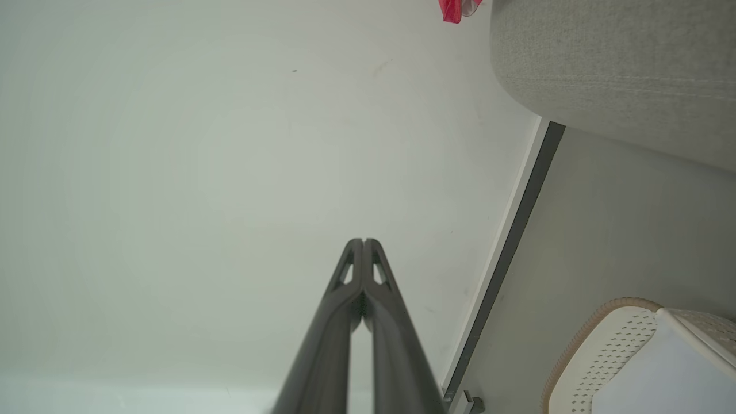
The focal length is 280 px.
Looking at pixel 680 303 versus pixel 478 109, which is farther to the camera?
pixel 478 109

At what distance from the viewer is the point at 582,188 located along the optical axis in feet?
1.906

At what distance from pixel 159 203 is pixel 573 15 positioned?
77.7cm

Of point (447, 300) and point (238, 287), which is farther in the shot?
point (447, 300)

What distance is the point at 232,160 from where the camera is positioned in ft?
1.997

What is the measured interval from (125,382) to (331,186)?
1.020m

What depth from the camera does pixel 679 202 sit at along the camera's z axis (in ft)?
1.309

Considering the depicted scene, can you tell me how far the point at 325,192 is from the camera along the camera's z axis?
664 mm

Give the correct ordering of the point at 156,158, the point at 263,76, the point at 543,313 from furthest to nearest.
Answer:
the point at 543,313
the point at 156,158
the point at 263,76

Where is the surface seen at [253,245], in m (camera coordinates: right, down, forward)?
(-0.291, 0.043, 0.717)

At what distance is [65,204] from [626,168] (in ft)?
3.828

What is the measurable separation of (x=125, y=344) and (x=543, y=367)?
1188mm

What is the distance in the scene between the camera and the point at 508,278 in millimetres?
813

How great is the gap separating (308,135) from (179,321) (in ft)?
2.210

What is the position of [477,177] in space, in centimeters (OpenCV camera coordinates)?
(26.3, -12.4, 67.7)

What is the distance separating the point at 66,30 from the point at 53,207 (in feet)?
1.282

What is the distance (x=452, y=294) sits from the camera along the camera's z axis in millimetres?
854

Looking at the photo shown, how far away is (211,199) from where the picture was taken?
0.648m

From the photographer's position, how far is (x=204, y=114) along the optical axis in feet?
1.836

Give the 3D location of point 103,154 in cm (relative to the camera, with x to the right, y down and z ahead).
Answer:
(-56.0, -15.7, 57.3)

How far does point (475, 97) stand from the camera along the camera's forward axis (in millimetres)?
588

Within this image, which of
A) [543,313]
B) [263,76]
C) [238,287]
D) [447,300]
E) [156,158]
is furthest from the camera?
[447,300]

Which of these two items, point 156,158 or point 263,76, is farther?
point 156,158
